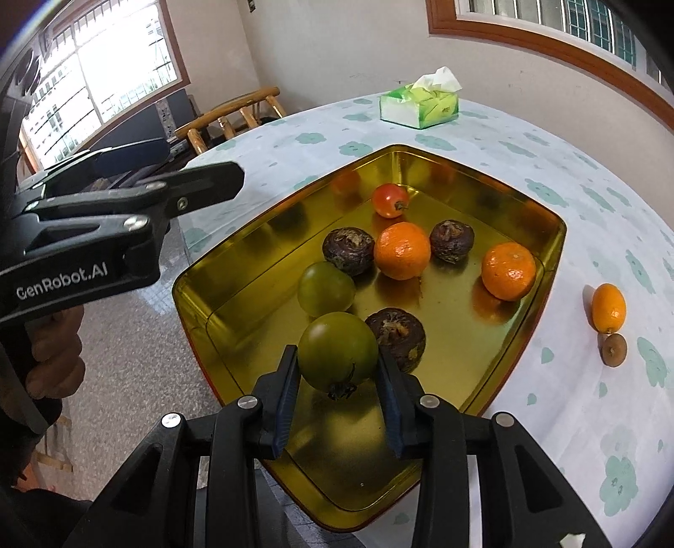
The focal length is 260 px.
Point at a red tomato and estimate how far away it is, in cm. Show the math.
Position in the image: (390, 200)
Edges: (371, 201), (409, 201)
Apparent size = 409 - 371 = 38 px
Actual size ≈ 3.2 cm
Distance from the camera = focal length * actual size / apparent size = 260 * 3.2 / 38 = 21.9 cm
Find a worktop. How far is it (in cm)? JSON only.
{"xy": [527, 177], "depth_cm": 24.9}
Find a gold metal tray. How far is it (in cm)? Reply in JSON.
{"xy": [497, 198], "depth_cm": 17.3}
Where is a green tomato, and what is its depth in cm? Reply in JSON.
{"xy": [339, 350], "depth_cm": 9.9}
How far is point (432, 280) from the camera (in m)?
0.177
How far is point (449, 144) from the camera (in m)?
0.313
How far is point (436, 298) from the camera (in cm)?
16.8
